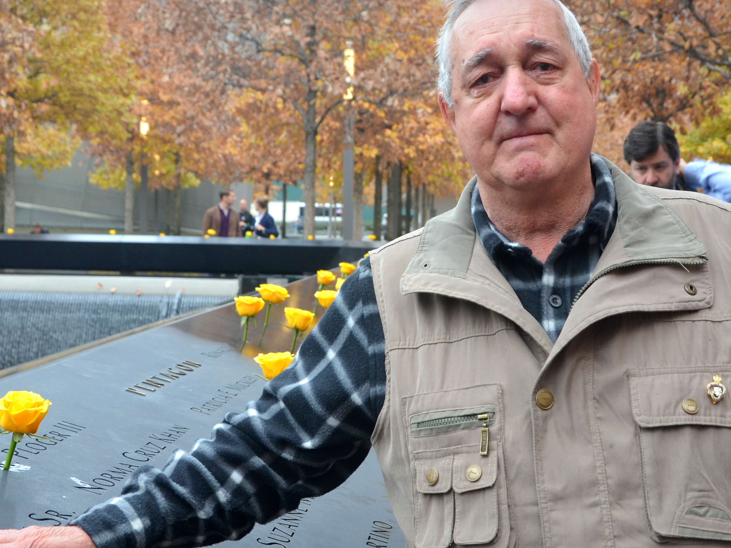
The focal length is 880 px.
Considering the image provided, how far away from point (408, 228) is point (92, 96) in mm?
12025

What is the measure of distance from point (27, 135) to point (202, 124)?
14.0 ft

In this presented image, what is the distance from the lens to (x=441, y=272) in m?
1.72

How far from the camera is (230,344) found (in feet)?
13.7

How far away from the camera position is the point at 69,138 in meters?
29.7

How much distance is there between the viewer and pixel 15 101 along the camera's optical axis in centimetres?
1988

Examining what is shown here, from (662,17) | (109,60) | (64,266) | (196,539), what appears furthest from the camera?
(109,60)

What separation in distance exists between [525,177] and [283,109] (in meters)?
17.4

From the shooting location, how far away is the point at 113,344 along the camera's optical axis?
371cm

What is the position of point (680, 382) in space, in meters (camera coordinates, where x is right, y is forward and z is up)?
(0.57, 1.61, -0.20)

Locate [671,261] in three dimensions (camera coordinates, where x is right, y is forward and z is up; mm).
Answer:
(574, 1668, 23)

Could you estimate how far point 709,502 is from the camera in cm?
154

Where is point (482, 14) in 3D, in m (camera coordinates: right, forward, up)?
(0.25, 1.89, 0.55)

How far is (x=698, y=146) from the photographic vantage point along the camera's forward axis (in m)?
27.5

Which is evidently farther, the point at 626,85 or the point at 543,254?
the point at 626,85

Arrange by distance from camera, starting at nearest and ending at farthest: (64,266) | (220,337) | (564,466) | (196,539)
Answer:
(564,466)
(196,539)
(220,337)
(64,266)

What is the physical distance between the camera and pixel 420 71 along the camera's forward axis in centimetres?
1821

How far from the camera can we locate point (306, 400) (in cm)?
183

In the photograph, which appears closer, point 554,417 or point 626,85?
point 554,417

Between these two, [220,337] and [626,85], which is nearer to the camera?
[220,337]

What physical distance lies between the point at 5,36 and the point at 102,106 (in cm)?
564

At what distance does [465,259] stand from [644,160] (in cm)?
400

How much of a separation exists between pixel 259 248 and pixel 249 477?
7090mm
